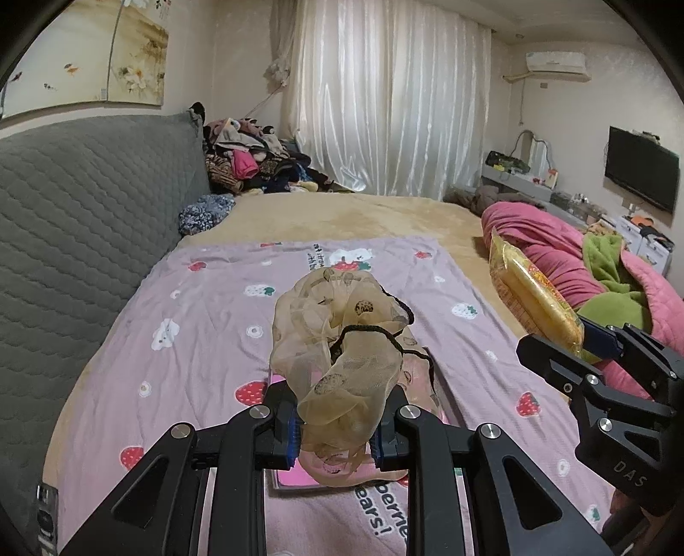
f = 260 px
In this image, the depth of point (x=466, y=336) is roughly 55.0 centimetres.
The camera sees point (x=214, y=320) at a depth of 55.3 centimetres.
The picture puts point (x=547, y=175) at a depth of 190.8 centimetres.
